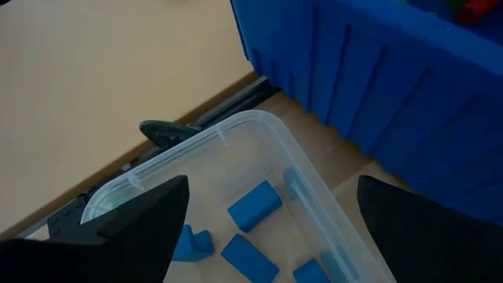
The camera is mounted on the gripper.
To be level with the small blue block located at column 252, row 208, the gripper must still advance 16.0 cm.
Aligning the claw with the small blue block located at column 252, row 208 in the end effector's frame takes 1.2 cm to the left and 11.9 cm down.
